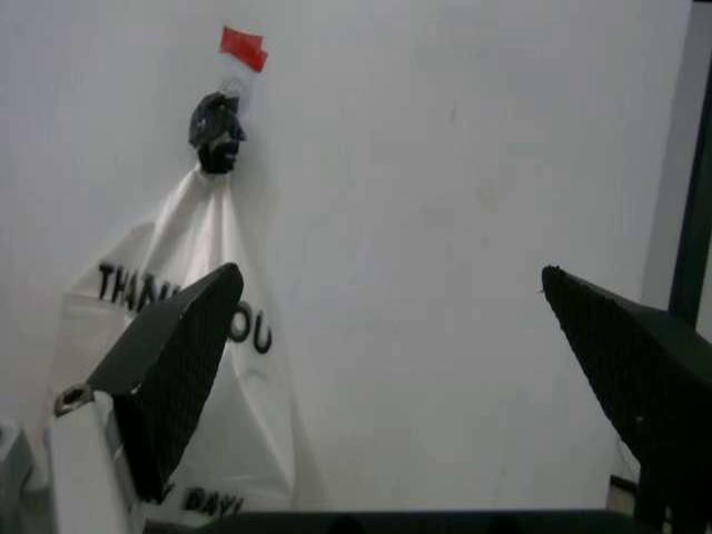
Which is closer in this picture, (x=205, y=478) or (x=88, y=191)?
(x=205, y=478)

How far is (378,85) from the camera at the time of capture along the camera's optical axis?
1.415ft

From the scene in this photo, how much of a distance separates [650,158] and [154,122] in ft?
1.940

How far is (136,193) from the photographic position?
1.423ft

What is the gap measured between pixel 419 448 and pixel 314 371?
137 millimetres

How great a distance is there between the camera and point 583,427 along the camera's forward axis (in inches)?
16.03

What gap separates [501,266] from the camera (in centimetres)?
41.8

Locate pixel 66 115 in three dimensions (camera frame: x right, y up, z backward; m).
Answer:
(-0.353, 0.144, -0.441)

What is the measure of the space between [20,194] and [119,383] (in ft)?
1.708

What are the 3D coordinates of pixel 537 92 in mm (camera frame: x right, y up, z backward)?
(220, 158, -425)

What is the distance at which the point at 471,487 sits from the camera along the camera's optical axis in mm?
407

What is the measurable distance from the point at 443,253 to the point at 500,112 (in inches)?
5.61

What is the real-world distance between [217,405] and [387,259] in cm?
21.7

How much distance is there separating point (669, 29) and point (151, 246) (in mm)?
632

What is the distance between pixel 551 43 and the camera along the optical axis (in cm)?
42.7

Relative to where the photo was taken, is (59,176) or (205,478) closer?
(205,478)

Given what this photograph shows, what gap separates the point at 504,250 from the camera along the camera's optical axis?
0.419m

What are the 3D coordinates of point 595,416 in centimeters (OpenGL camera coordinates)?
(27.7, -12.4, -40.8)

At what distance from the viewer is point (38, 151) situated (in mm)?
440

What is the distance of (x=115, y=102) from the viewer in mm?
440
